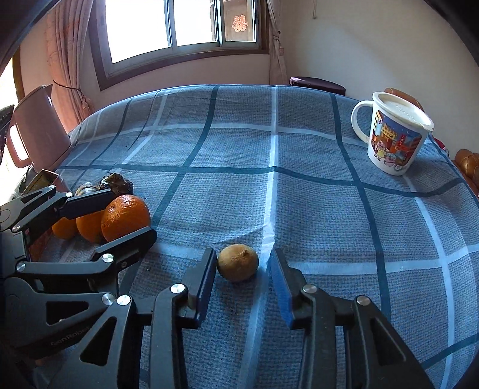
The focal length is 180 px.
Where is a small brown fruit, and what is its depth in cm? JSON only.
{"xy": [238, 262], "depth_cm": 10.6}
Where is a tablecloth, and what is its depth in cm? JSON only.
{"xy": [299, 194], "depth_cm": 16.9}
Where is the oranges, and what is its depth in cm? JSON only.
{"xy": [126, 217], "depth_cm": 12.2}
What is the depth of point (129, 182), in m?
0.175
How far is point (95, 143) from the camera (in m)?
0.303
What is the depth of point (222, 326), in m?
0.099
